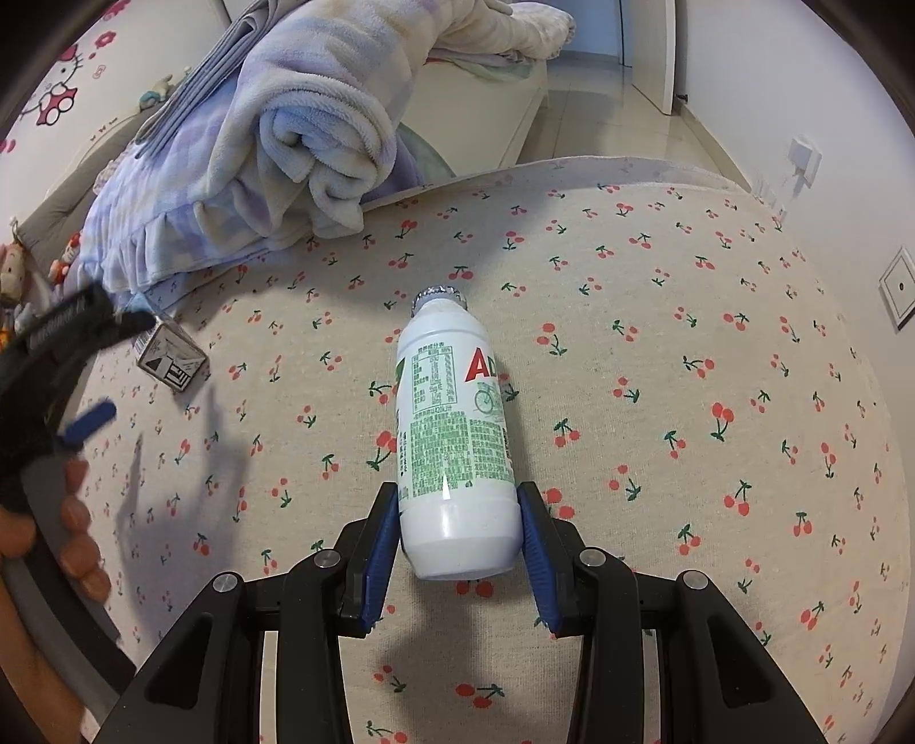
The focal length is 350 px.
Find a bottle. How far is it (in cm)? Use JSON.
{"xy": [454, 435], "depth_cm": 10.4}
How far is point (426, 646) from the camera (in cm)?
11.0
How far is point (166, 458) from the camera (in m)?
0.176
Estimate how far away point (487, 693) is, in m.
0.097
